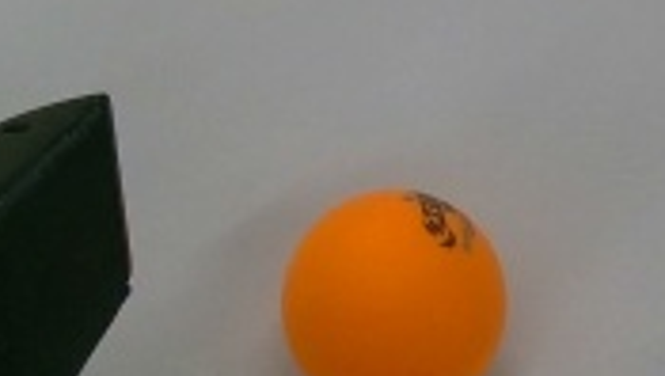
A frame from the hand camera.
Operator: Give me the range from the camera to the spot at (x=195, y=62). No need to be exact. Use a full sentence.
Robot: Seen from the camera, the spot at (x=195, y=62) lies at a depth of 8 in.
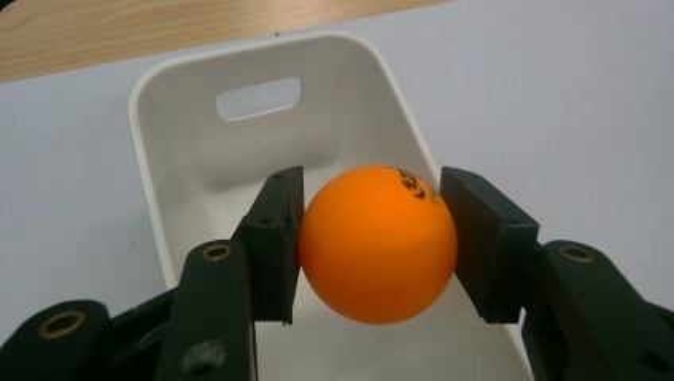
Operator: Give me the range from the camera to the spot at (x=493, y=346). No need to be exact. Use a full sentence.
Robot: Seen from the camera, the spot at (x=493, y=346) lies at a depth of 5 in.
